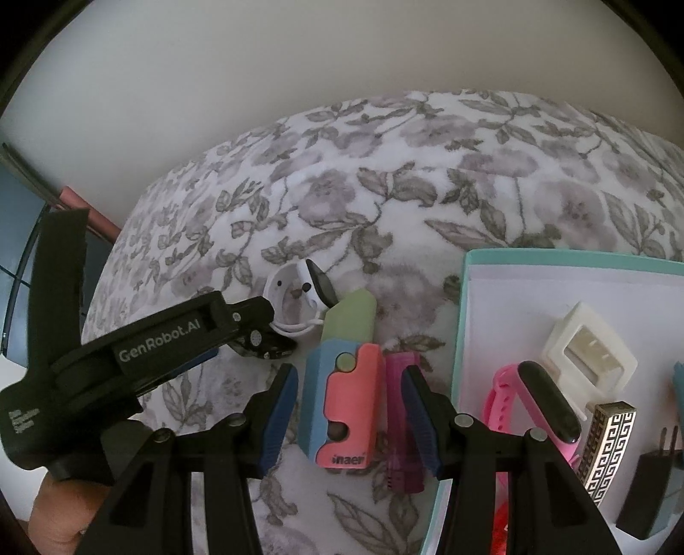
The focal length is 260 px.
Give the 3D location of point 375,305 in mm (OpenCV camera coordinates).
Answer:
(18, 3, 164)

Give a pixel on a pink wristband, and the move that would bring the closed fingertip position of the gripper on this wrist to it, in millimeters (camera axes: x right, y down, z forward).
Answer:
(530, 397), offset (70, 1, -50)

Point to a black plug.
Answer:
(654, 486)

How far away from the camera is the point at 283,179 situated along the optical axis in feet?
0.844

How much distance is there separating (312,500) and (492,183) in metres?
0.250

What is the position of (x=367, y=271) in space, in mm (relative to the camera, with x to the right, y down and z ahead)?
(13, -20, 175)

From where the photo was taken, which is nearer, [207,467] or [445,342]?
[207,467]

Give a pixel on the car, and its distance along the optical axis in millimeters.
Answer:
(273,346), 162 millimeters

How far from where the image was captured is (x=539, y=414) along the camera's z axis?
72mm

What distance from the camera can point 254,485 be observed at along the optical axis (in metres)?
0.147

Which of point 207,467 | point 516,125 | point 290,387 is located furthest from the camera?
point 516,125

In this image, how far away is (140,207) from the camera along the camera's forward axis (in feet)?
1.668

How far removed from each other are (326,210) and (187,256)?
0.636 feet

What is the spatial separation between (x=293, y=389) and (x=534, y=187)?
20.4 cm

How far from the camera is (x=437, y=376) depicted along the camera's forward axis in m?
0.136

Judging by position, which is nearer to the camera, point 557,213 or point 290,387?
point 290,387

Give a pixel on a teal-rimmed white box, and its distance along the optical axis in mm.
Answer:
(464,324), 116 mm

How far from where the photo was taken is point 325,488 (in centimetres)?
13.2

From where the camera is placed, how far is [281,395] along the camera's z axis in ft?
0.304

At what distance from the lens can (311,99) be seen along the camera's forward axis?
31.6 cm

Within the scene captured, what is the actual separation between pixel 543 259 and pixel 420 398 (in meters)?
0.101

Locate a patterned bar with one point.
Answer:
(607, 448)
